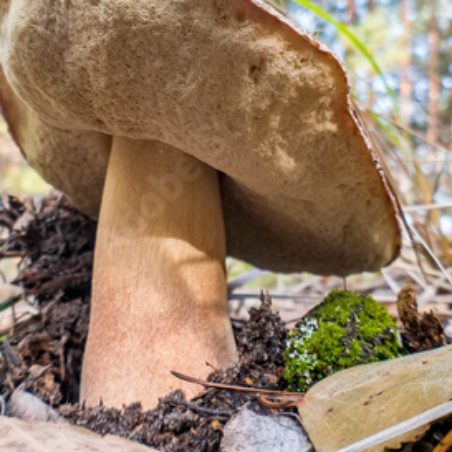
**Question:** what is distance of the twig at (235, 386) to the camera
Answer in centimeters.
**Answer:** approximately 15.3 cm

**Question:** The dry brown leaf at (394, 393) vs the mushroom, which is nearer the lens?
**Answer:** the dry brown leaf

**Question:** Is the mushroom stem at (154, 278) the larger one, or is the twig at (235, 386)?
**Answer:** the mushroom stem

